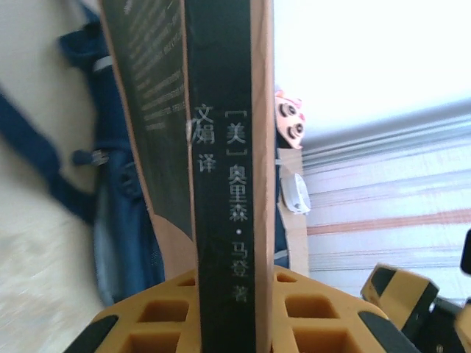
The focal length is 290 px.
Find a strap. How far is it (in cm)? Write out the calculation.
Position in the image: (37, 150)
Opposite edges: (34, 167), (54, 150)
Span in the image = √((54 - 34)² + (167 - 150)²) = 26 px
Real span ≈ 2.0 cm
Depth = focal length · real span / span in the image = 290 · 2.0 / 26 = 22.3 cm
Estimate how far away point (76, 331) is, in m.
0.229
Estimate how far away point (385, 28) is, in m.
0.558
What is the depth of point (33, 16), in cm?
24.7
